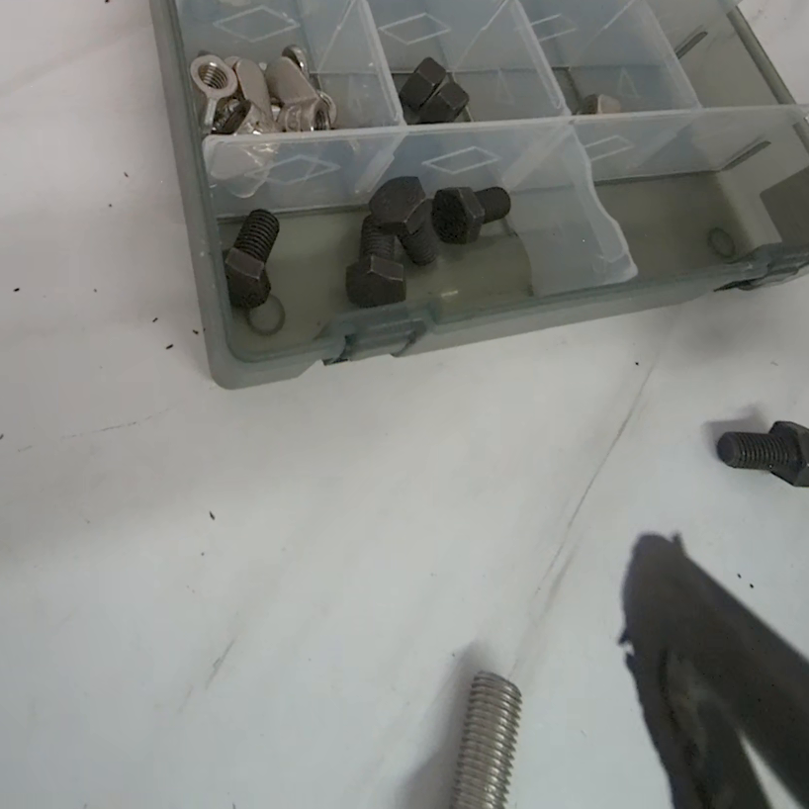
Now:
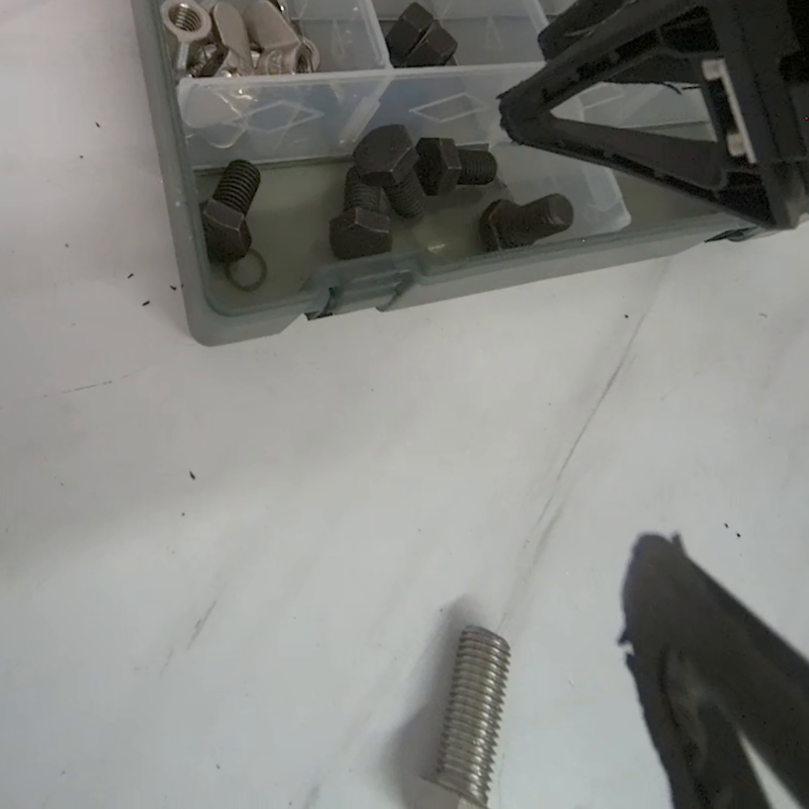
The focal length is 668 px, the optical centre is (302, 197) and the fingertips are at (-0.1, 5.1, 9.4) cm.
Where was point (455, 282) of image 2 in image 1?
[467, 330]
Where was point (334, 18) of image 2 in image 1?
[351, 72]
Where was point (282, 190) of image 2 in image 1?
[300, 238]
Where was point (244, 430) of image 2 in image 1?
[262, 472]
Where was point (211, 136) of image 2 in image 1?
[233, 187]
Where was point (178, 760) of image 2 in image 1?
[195, 797]
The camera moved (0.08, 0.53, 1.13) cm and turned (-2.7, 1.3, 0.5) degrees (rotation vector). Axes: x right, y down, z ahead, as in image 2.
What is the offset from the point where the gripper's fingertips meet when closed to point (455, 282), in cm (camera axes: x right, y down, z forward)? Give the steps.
Match in image 1: (467, 330)
Lens distortion: small, but non-square pixels can throw off triangulation
Depth by eye ≈ 21.5 cm
Right of the camera = (x - centre x) · depth / focal length = (455 - 302) · 21.5 / 668 = 4.9 cm
Down from the camera = (y - centre y) · depth / focal length = (282 - 197) · 21.5 / 668 = 2.7 cm
From the fingertips = (right, down, depth) - fingertips = (4.9, 2.7, 21.5) - (-0.1, 5.1, 9.4) = (5.0, -2.4, 12.1) cm
If I closed now, would that point be between the fingertips? no
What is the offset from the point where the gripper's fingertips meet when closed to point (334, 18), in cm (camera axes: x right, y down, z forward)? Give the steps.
Match in image 1: (351, 72)
Lens distortion: small, but non-square pixels can throw off triangulation
Depth by eye ≈ 25.8 cm
Right of the camera ≈ 1.3 cm
Down from the camera ≈ -6.5 cm
From the fingertips = (right, down, depth) - fingertips = (1.3, -6.5, 25.8) - (-0.1, 5.1, 9.4) = (1.4, -11.6, 16.4) cm
If I closed now, would that point be between the fingertips? no
